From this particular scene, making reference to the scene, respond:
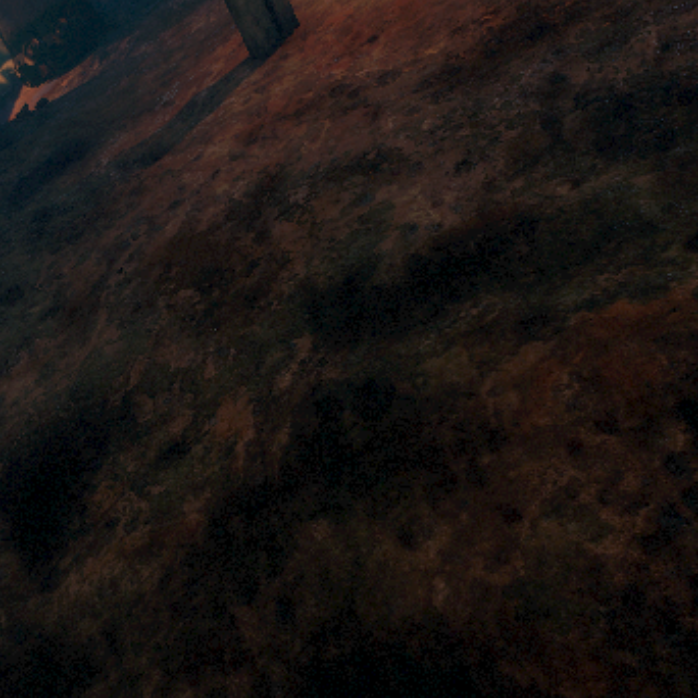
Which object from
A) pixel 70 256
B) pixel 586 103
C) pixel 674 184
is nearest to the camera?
pixel 674 184

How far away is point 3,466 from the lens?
3723mm

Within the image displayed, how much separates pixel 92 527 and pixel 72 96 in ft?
26.1

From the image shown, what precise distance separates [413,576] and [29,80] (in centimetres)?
1099

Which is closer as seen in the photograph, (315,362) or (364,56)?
(315,362)

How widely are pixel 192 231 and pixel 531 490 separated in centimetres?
322

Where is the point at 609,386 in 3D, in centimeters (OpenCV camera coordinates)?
(89, 15, 247)

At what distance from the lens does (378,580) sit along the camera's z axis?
2.31 m

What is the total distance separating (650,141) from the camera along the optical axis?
3432 millimetres

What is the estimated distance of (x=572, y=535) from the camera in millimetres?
2137

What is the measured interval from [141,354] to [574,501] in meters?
2.67

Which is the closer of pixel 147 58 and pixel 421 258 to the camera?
pixel 421 258

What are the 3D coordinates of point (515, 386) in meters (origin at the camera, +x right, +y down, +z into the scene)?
(0.61, 0.16, 2.63)

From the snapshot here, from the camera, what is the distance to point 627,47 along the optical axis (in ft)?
13.0

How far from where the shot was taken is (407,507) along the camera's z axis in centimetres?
247

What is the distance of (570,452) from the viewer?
2348 mm

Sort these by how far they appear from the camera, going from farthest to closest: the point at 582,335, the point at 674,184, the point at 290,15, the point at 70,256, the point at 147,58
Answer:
the point at 147,58
the point at 290,15
the point at 70,256
the point at 674,184
the point at 582,335

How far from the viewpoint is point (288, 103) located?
18.3 feet

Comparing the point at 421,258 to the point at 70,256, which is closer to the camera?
the point at 421,258

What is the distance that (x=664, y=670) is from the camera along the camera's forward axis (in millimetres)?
1842

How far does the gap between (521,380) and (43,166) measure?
6880 millimetres

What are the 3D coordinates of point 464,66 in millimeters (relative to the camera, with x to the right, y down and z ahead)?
(726, -1875, 4722)

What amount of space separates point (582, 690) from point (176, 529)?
1.75m
